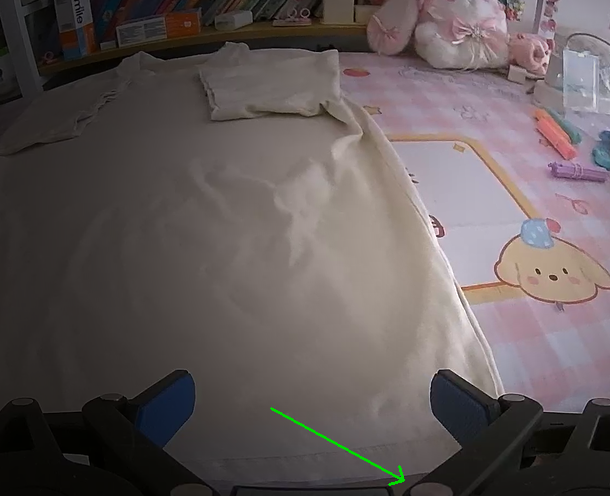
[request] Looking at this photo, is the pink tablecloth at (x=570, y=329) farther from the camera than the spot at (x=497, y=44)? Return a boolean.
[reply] False
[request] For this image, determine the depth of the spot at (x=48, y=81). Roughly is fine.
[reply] 0.62 metres.
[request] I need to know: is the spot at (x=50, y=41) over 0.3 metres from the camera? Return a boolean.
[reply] True
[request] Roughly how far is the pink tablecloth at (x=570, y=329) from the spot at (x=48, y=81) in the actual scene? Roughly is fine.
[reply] 0.85 metres.
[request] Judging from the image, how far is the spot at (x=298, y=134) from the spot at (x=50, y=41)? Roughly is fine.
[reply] 0.60 metres.
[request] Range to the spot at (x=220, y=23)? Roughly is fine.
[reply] 0.60 metres.
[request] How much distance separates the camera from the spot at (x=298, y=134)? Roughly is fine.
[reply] 0.38 metres.
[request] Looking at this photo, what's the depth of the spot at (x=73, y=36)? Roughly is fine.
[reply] 0.55 metres.
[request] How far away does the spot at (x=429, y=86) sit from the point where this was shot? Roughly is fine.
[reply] 0.50 metres.
